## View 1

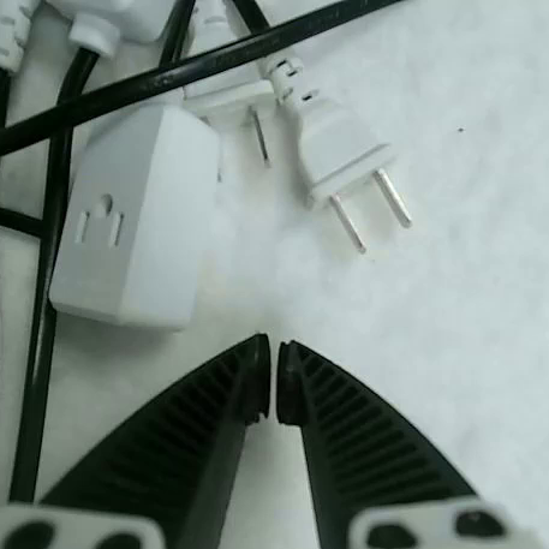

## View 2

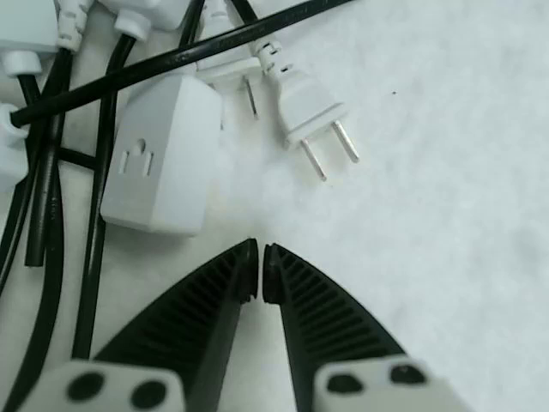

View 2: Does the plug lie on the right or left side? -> left
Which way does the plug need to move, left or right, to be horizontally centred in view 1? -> right
